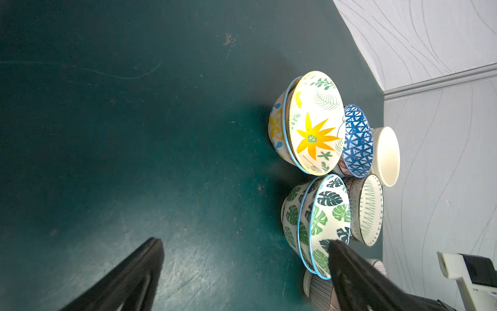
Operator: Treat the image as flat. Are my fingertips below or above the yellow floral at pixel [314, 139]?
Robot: below
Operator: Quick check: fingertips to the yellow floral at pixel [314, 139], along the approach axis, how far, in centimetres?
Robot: 17.8 cm
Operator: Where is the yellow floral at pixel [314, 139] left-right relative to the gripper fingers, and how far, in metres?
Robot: right 0.102 m
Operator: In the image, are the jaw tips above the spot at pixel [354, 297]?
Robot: yes
